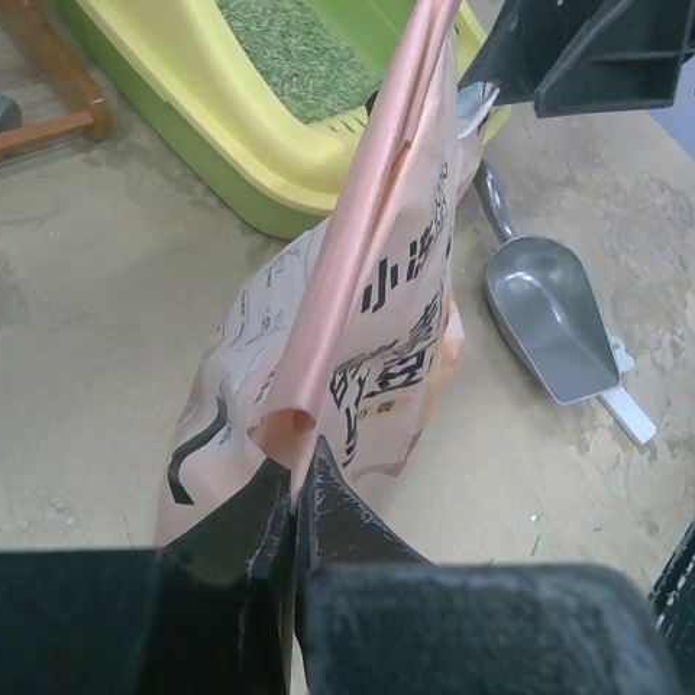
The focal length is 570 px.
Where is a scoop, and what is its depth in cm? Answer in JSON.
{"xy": [539, 290], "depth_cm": 48.1}
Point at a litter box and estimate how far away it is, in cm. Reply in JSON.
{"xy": [173, 54], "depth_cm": 34.1}
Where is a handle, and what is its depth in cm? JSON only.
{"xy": [488, 181], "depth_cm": 47.7}
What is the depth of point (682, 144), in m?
0.696
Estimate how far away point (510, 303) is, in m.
0.472
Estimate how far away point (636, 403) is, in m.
0.470
